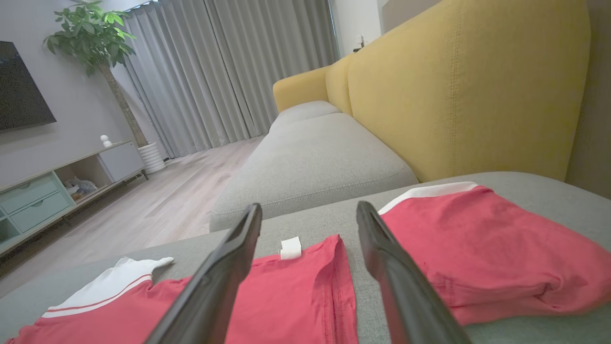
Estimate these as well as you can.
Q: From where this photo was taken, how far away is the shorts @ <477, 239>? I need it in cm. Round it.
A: 21 cm, roughly.
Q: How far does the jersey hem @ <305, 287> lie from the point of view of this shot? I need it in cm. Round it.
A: 24 cm.
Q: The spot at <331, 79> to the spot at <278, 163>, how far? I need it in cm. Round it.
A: Just about 156 cm.
